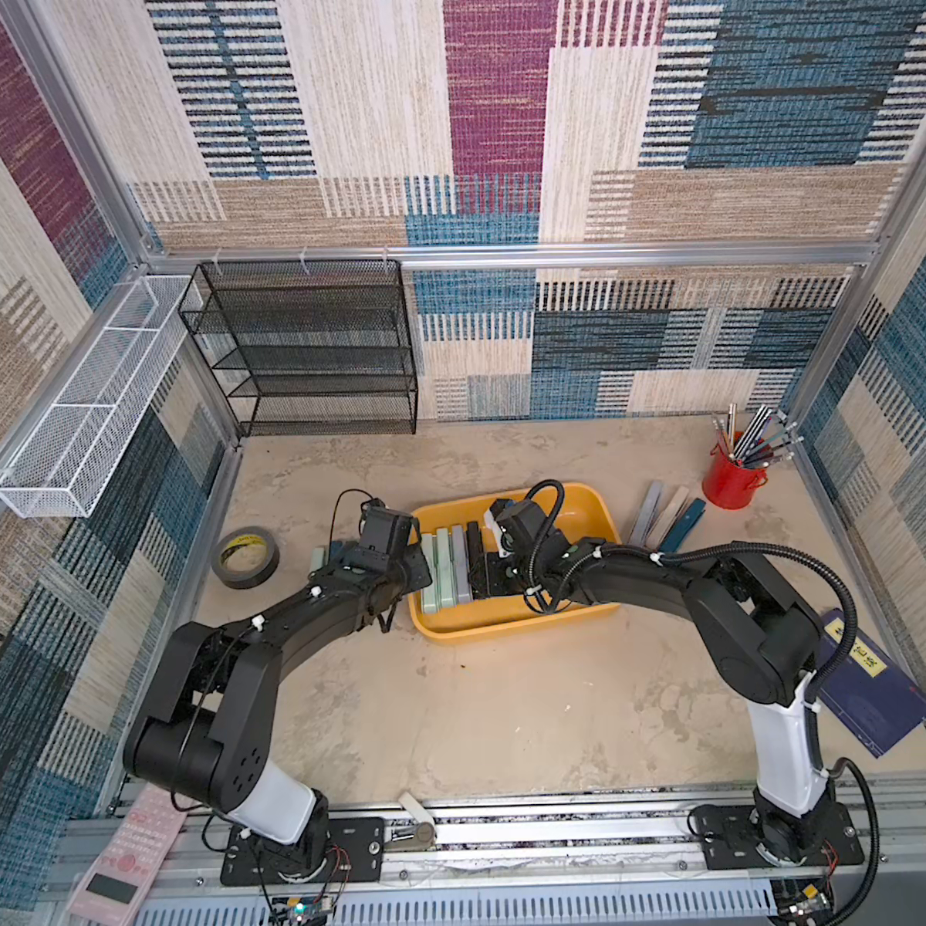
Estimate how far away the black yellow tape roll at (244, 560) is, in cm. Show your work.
Physical span ≈ 11.6 cm
Endpoints: (211, 560), (278, 560)
Span in the image = 278 - 211 = 67 px
Focal length ≈ 590 px
Depth = focal length × physical span / span in the image = 590 × 11.6 / 67 = 102.1 cm
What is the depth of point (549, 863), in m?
0.742
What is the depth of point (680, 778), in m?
0.808
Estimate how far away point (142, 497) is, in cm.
95.2
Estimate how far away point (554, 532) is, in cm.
78.1
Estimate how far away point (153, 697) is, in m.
0.466
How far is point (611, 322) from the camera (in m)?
1.099
